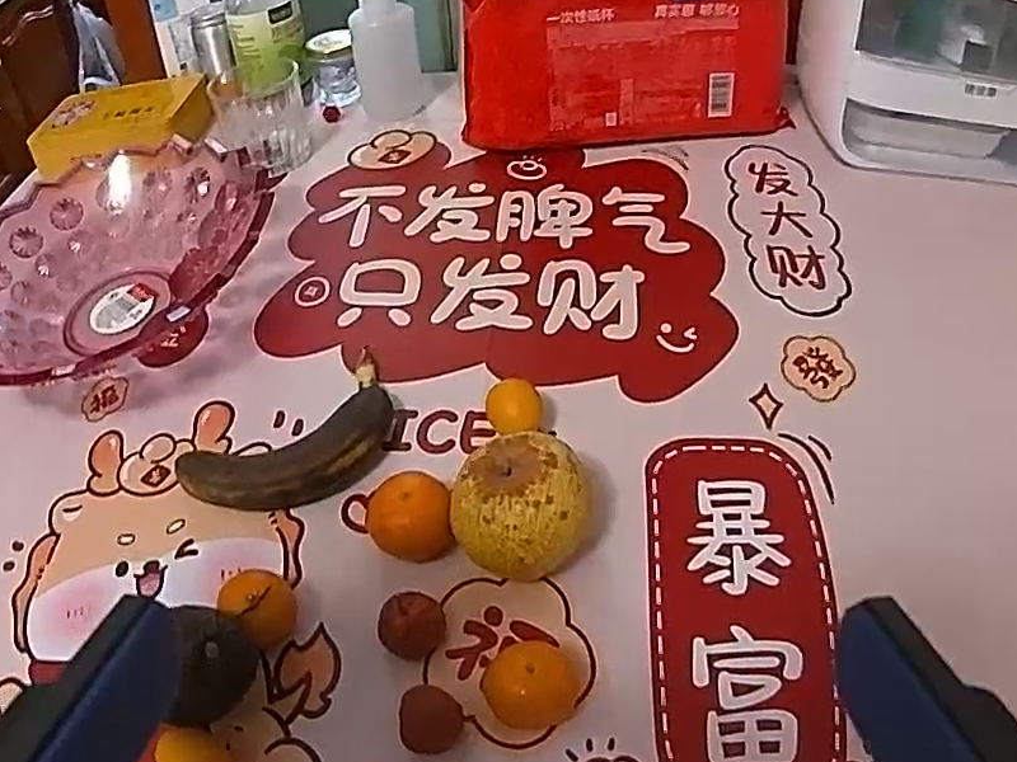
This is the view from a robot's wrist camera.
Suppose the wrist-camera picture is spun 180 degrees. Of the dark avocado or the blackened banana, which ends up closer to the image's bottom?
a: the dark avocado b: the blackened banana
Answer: b
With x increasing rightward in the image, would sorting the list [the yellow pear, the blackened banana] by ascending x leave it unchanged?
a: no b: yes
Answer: a
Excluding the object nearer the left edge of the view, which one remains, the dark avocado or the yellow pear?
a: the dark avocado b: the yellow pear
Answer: b
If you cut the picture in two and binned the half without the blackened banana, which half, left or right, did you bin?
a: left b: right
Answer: b
